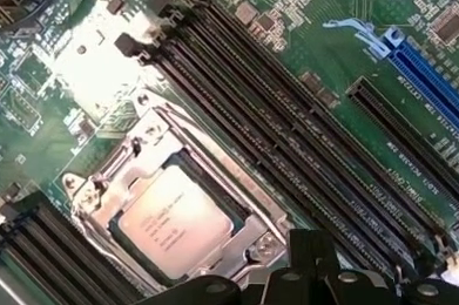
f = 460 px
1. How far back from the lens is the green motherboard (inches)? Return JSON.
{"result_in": 8}
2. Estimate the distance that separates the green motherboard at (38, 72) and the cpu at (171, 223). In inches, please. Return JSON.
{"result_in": 4}
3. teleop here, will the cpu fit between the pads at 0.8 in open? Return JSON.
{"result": false}
